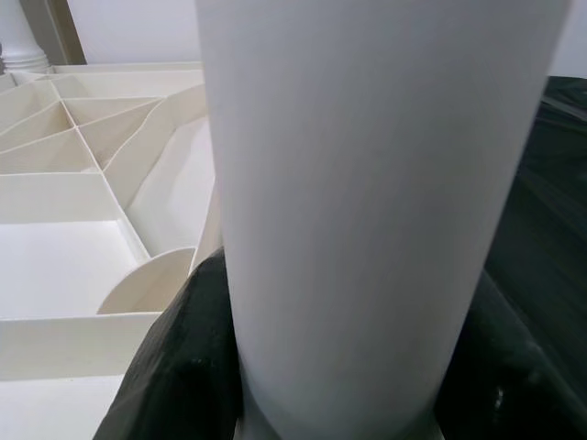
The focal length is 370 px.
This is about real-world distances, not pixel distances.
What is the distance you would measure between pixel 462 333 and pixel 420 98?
0.120 feet

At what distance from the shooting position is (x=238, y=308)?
5.7 centimetres

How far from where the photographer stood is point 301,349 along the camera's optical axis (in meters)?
0.052

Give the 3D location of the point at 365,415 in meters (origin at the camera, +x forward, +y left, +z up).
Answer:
(0.055, -0.011, -0.030)

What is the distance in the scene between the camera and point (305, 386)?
5.4cm

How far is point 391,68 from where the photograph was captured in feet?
0.140

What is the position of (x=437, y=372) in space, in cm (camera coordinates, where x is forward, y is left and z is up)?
(5.7, -2.2, -2.4)

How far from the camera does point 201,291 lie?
6.5 cm

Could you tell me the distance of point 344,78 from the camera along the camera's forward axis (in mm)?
44

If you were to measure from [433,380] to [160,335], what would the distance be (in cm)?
4.4

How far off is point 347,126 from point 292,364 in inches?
1.34

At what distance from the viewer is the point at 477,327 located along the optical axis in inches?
2.22

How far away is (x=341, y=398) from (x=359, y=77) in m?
0.044

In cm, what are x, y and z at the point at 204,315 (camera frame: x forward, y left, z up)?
(6.0, 1.4, -1.6)

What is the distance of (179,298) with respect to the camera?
0.068 m

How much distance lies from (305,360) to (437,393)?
2.5 cm

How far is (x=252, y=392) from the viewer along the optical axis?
0.060 metres
